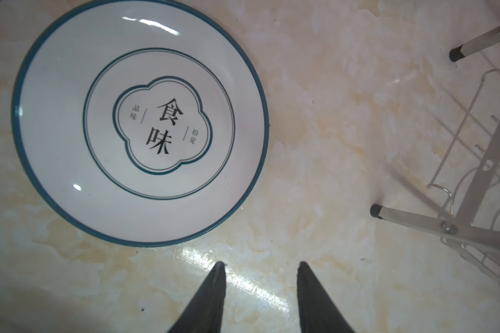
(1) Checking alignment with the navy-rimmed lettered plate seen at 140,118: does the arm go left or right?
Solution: From what I can see, left.
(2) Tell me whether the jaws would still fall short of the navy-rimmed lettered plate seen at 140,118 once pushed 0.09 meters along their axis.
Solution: Yep.
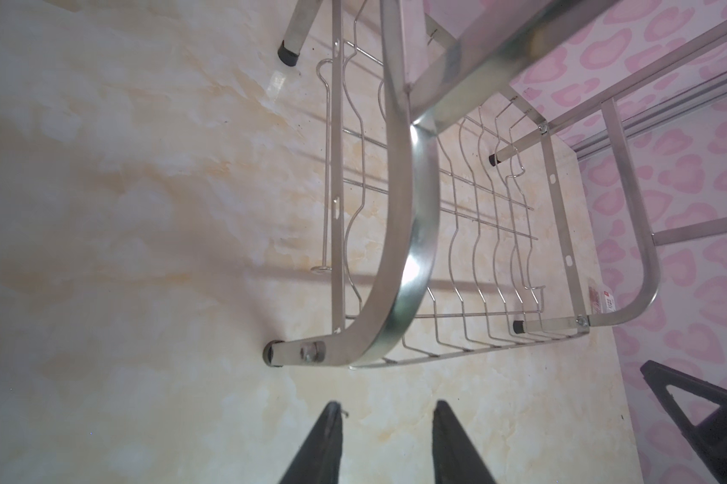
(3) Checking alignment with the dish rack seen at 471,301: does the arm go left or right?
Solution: From what I can see, right.
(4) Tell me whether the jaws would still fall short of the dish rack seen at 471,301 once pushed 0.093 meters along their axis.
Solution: Yep.
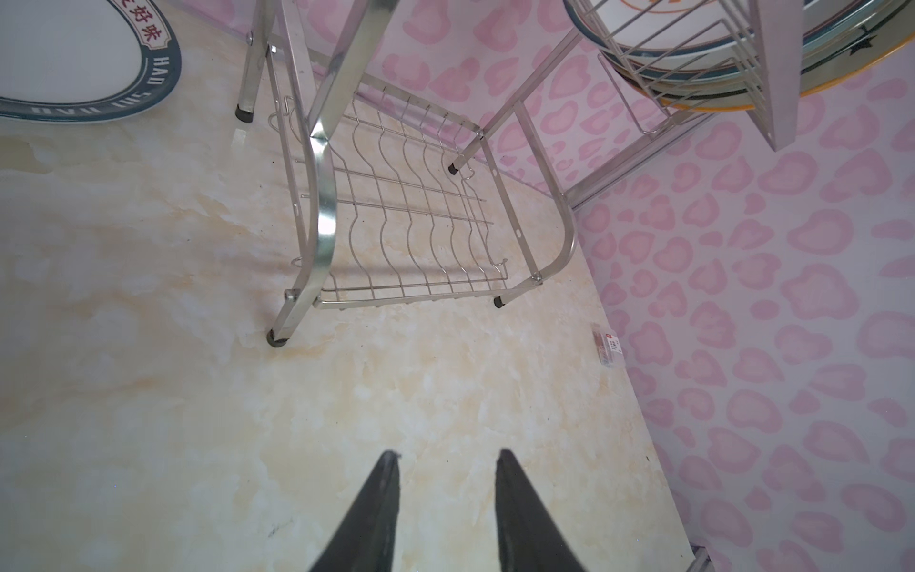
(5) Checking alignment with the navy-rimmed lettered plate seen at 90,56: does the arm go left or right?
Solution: From what I can see, left.
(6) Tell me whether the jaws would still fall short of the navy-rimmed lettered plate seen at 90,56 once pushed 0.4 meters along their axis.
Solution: Nope.
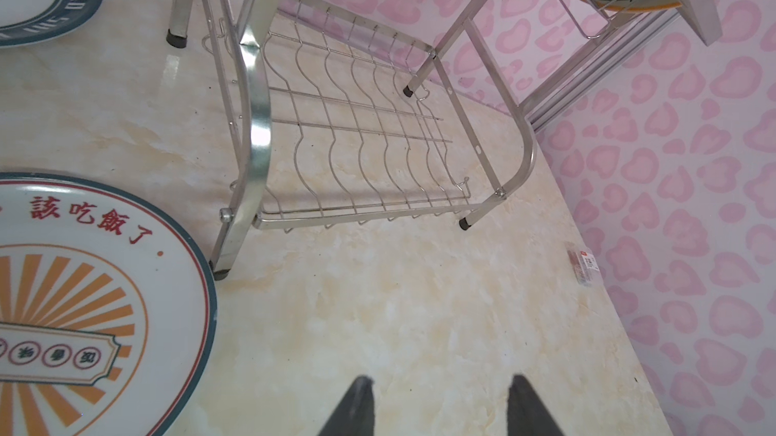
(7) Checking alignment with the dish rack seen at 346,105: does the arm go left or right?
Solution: From what I can see, left.
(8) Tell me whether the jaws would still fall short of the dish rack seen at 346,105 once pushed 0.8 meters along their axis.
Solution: Nope.
